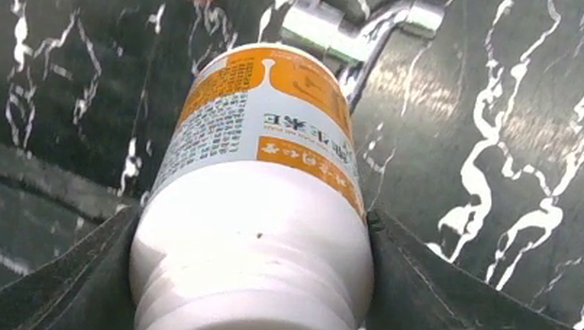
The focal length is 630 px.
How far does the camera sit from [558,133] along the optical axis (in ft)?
1.183

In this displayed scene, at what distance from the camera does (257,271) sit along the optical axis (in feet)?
0.345

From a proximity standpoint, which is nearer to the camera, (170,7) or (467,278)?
(467,278)

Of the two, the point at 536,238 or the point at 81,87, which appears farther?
the point at 81,87

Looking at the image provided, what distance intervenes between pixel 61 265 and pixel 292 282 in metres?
0.038

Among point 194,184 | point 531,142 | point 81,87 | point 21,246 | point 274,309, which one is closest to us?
point 274,309

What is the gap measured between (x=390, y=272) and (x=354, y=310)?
1.3 cm

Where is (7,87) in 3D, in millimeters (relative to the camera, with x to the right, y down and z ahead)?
(-200, -54, 429)

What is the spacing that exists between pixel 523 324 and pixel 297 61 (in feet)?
0.349

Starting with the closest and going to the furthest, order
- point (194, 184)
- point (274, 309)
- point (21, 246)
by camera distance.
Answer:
point (274, 309)
point (194, 184)
point (21, 246)

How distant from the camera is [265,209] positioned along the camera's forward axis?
116mm

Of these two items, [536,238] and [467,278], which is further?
[536,238]

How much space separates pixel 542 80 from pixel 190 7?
20.8cm

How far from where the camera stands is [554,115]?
35.7 cm

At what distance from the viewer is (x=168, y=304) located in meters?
0.104

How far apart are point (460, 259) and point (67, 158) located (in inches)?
10.85

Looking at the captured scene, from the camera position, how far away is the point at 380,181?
1.298 ft

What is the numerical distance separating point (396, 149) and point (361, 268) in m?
0.268

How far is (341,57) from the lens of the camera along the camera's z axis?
34.8 centimetres

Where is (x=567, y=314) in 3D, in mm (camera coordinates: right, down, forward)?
(171, 93, 402)

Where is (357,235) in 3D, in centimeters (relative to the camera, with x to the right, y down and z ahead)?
(1.2, 1.4, 12.4)

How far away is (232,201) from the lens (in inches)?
4.60

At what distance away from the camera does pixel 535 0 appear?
1.104 feet
